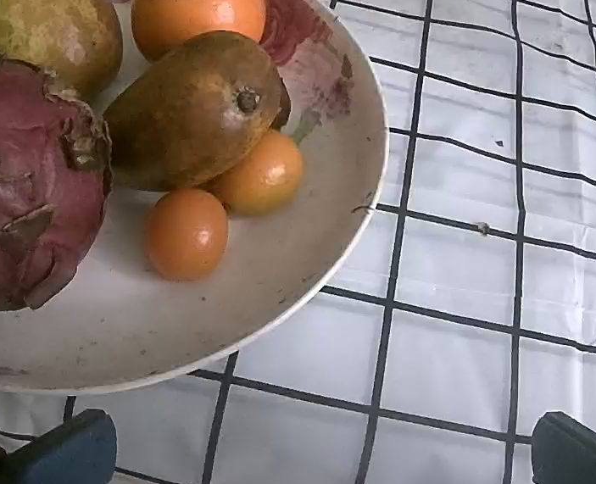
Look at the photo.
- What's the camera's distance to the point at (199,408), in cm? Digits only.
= 19.0
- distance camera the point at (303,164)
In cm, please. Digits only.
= 23.0
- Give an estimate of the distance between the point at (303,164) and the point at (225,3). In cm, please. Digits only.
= 6.5
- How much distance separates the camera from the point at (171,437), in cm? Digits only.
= 18.7
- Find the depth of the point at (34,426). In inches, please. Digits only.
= 7.3
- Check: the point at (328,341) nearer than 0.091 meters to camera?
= nope
